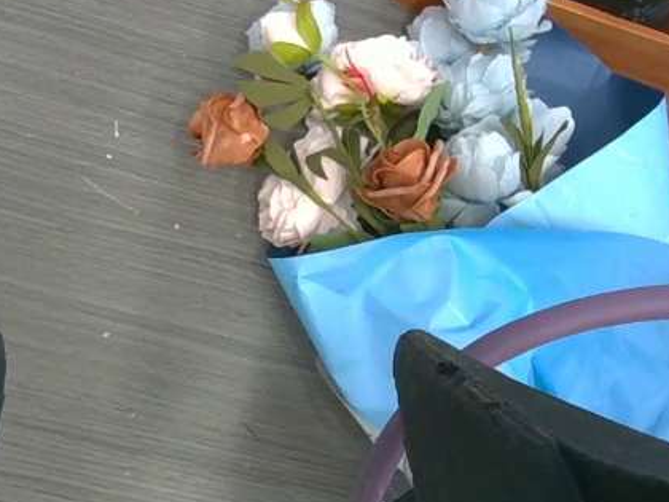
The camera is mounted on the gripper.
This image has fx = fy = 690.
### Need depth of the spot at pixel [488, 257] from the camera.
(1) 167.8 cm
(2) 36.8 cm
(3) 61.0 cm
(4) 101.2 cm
(2) 36.8 cm

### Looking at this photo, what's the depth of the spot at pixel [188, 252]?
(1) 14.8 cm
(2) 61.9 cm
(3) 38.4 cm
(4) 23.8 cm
(3) 38.4 cm

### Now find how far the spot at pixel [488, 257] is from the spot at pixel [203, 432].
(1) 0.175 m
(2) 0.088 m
(1) 0.175 m

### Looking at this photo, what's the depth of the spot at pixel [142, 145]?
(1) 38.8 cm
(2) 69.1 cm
(1) 38.8 cm

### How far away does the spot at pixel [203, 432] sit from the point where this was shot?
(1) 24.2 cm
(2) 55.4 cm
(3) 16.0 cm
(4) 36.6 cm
(4) 36.6 cm

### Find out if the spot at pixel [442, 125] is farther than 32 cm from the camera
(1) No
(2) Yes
(2) Yes

